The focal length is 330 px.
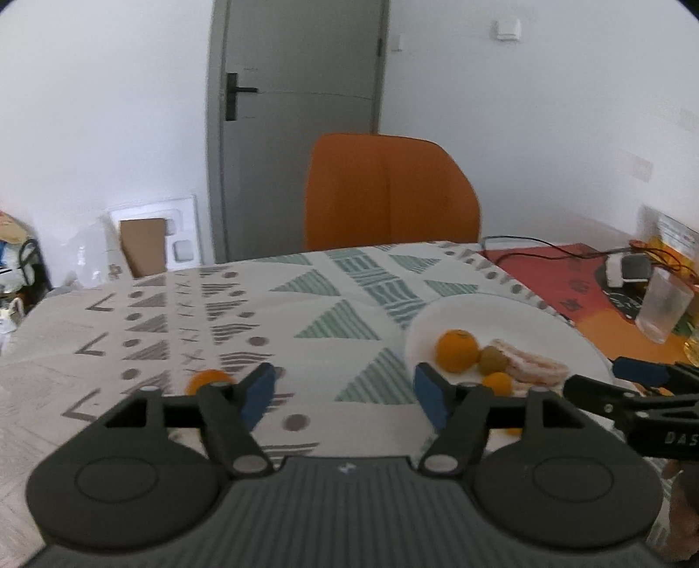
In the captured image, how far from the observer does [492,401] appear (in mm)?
87

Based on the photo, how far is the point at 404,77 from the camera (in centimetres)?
130.8

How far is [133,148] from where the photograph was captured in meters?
1.163

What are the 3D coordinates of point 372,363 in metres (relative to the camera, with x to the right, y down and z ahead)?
(0.023, 0.063, 0.282)

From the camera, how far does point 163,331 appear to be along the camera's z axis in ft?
0.960

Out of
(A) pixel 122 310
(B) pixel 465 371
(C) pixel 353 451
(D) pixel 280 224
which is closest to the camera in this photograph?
(C) pixel 353 451

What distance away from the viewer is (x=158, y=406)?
0.255ft

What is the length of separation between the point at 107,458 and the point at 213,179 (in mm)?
1584

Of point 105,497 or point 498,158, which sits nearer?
point 105,497

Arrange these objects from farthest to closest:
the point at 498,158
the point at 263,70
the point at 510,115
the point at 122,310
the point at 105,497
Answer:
the point at 263,70
the point at 498,158
the point at 510,115
the point at 122,310
the point at 105,497

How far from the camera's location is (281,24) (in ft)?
3.699

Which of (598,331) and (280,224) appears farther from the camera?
(280,224)

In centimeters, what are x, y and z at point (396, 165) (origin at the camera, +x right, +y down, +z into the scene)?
(12.4, -31.5, 75.8)

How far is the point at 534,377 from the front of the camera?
0.828 ft

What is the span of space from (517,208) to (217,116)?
4.324 ft

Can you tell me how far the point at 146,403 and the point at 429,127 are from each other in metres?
1.455

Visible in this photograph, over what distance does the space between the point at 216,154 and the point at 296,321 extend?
1.350m

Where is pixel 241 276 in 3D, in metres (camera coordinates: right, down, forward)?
(-0.133, -0.019, 0.396)

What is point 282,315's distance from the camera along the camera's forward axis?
0.333 metres

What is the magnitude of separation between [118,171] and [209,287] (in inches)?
52.83

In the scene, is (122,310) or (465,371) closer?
(465,371)

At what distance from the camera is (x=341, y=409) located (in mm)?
238

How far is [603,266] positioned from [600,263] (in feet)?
0.060
